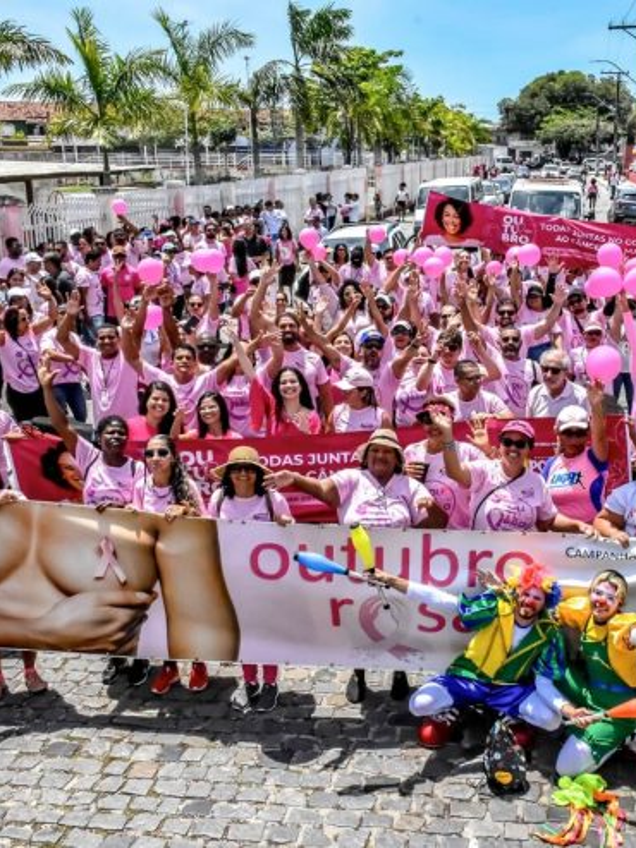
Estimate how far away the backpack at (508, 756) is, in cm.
489.8
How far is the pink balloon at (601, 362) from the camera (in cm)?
646.9
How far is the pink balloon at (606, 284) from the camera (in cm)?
812.5
